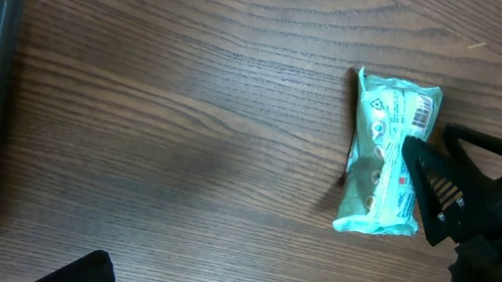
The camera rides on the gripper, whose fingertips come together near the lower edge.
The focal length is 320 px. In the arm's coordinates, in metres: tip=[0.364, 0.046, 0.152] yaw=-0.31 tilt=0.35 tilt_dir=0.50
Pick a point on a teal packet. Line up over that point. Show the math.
Teal packet: pixel (398, 105)
Going straight down, the gripper lands at: (225, 158)
Gap right in the picture ≈ 0.125 m
Gap up in the picture ≈ 0.041 m
Picture right, in the arm's axes = (cos(yaw), sin(yaw)) = (cos(-0.31), sin(-0.31)) = (0.952, -0.305)
Picture up, in the arm's axes = (-sin(yaw), cos(yaw)) = (0.305, 0.952)
Move = gap right × picture right + gap up × picture up = 0.125 × (0.952, -0.305) + 0.041 × (0.305, 0.952) = (0.132, 0.001) m
Goal = tip + move = (0.364, 0.046) + (0.132, 0.001) = (0.496, 0.047) m
Length of the move = √(0.132² + 0.001²) = 0.132 m
Lined up already (within 0.02 m)? 0.132 ≥ 0.02, so no
